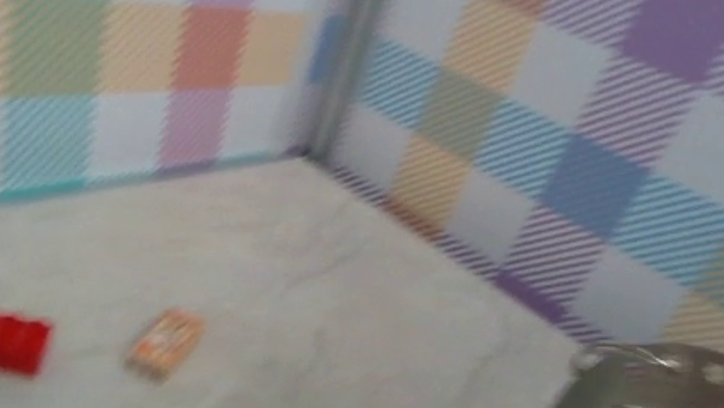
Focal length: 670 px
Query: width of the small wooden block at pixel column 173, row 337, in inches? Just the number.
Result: 1.3
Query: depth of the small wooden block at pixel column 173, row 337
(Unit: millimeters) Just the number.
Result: 463
